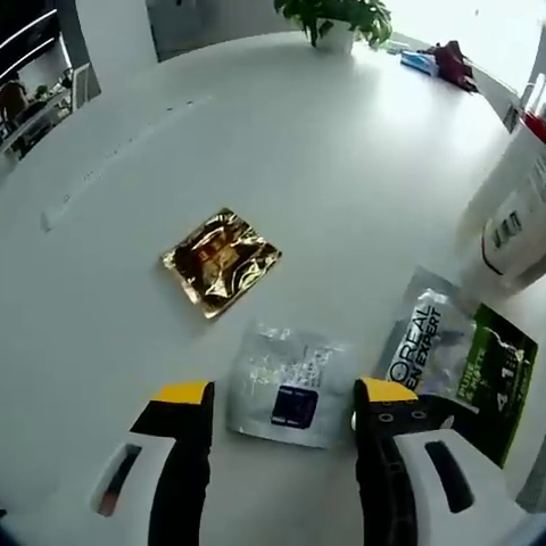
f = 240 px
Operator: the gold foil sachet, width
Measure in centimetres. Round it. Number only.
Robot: 6
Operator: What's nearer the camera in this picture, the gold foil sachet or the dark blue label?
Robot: dark blue label
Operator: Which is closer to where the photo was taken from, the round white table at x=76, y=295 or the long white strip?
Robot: round white table
